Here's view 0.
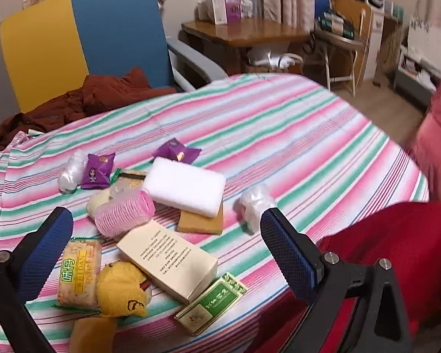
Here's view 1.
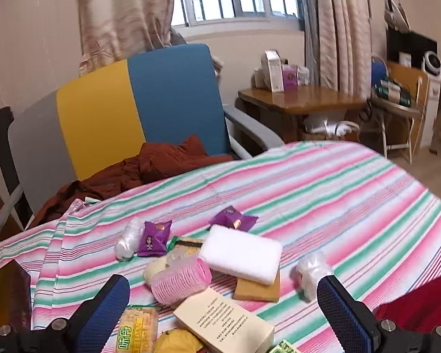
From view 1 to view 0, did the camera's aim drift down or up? down
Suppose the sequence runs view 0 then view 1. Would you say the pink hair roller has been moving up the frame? no
